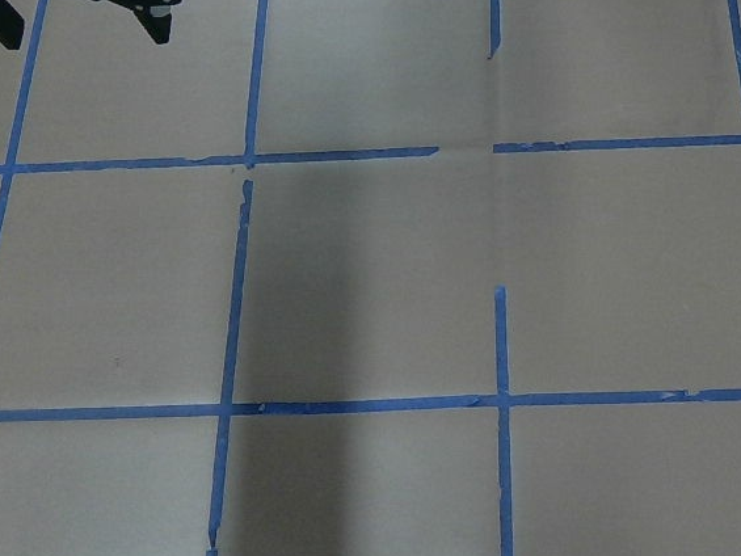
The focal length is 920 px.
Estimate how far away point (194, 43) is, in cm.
95.3
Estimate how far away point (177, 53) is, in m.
0.95
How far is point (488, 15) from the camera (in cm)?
94.5
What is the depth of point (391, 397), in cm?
79.1
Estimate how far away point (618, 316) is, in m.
0.81
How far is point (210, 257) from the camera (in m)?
0.86
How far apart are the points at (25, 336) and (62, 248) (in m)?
0.09
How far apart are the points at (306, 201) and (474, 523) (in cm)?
32.8
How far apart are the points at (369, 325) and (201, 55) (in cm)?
34.4
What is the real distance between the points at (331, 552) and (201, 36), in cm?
52.4
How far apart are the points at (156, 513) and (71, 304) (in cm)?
20.7
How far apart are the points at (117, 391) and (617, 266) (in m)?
0.46
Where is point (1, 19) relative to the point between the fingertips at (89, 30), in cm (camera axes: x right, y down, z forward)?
-4.5, -0.5, -1.7
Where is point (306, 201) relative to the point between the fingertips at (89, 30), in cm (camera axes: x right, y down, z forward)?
7.3, 11.7, 31.3
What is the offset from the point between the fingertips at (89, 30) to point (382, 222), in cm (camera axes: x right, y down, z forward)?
14.7, 13.6, 30.2
